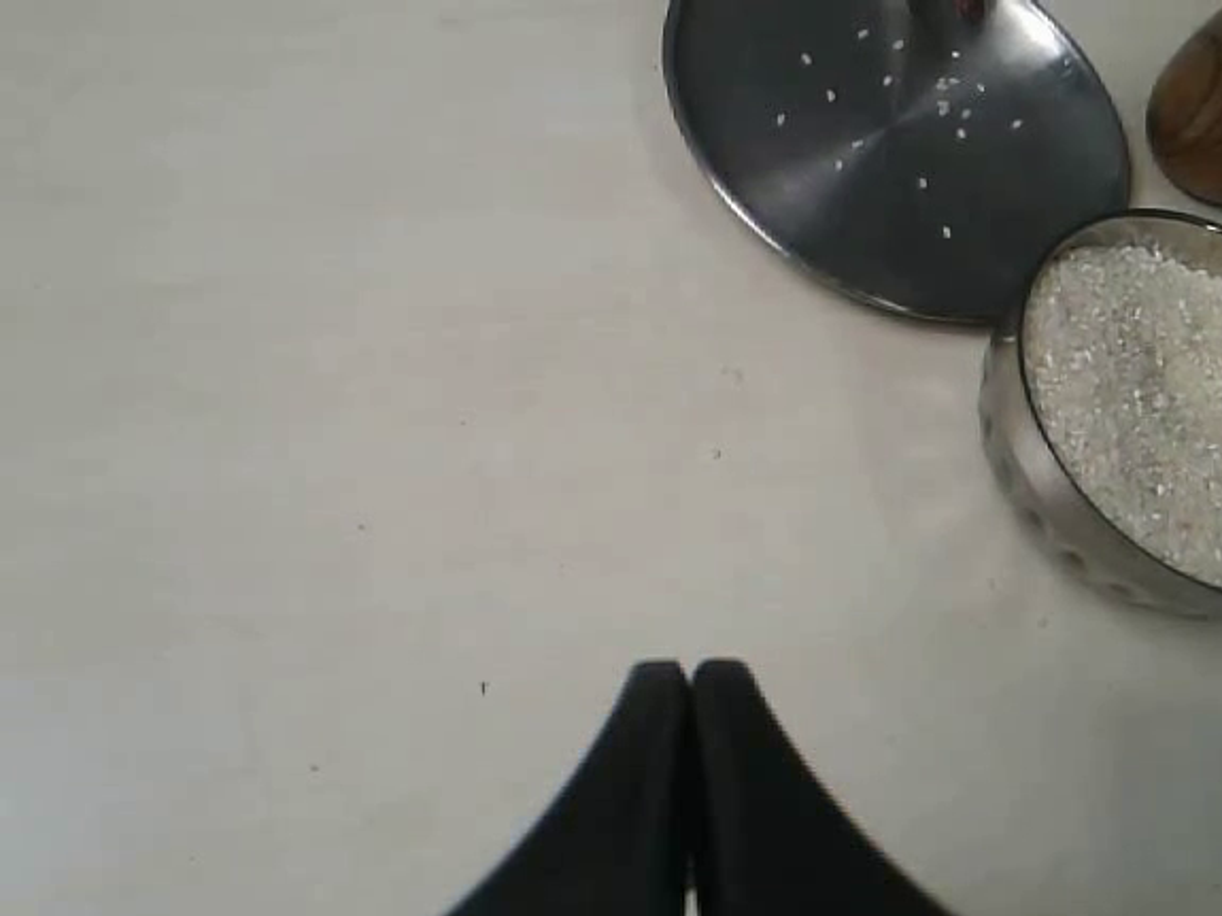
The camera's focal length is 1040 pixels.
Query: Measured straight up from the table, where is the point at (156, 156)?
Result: ~0 centimetres
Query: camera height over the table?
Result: ~31 centimetres
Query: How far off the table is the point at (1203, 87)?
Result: ~5 centimetres
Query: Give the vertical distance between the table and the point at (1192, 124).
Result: ~3 centimetres
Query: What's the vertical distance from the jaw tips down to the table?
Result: ~19 centimetres
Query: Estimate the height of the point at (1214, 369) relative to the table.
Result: ~5 centimetres
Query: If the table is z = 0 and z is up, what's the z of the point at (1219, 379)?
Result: ~5 centimetres
